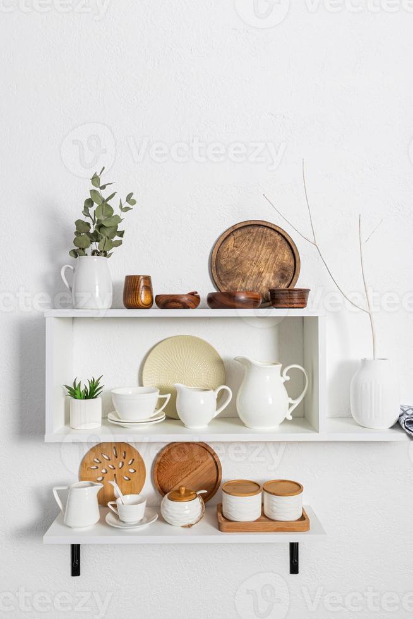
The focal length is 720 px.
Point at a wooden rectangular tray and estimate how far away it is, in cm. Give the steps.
Location: (262, 524)
Opposite edges: (218, 523), (309, 526)
Span in pixels = sqrt((309 - 218)^2 + (526 - 523)^2) = 91 px
Actual span: about 24.4 cm
Distance = focal length * actual span / span in pixels = 720 * 24.4 / 91 = 193.1 cm
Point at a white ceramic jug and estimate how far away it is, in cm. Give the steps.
Location: (265, 394)
Opposite edges: (265, 429), (266, 363)
Span in pixels = sqrt((266 - 265)^2 + (429 - 363)^2) = 66 px
Actual span: about 17.5 cm
Distance = focal length * actual span / span in pixels = 720 * 17.5 / 66 = 190.9 cm
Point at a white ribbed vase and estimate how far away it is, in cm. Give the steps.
Location: (375, 395)
Opposite edges: (373, 359), (376, 429)
Span in pixels = sqrt((376 - 373)^2 + (429 - 359)^2) = 70 px
Actual span: about 18.8 cm
Distance = focal length * actual span / span in pixels = 720 * 18.8 / 70 = 193.4 cm
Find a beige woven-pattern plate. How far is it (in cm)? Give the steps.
Location: (182, 367)
Opposite edges: (142, 376), (221, 359)
Span in pixels = sqrt((221 - 142)^2 + (376 - 359)^2) = 81 px
Actual span: about 23.2 cm
Distance = focal length * actual span / span in pixels = 720 * 23.2 / 81 = 206.2 cm
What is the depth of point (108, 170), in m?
2.078
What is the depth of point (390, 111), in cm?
209.3
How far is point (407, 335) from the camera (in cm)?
208.9
